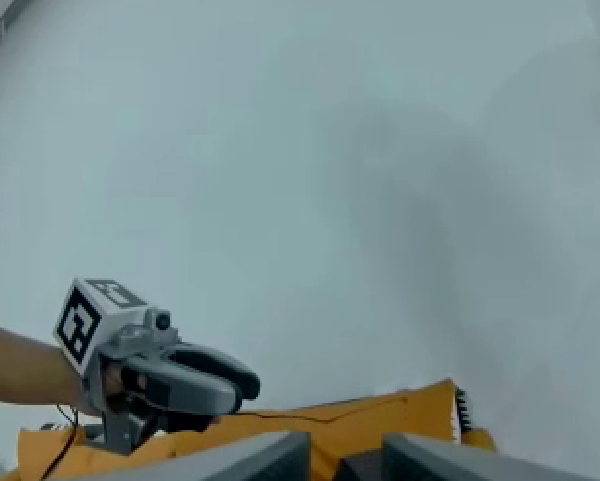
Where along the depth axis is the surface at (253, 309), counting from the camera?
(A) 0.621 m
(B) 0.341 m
(A)

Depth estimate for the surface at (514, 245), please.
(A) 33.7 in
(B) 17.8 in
(B)

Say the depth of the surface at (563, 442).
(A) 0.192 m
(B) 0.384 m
(B)

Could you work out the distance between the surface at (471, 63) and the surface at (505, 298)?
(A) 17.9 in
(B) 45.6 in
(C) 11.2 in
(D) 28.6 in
(A)

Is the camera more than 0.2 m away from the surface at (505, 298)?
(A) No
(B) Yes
(B)

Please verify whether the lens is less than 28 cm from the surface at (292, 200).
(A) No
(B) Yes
(A)

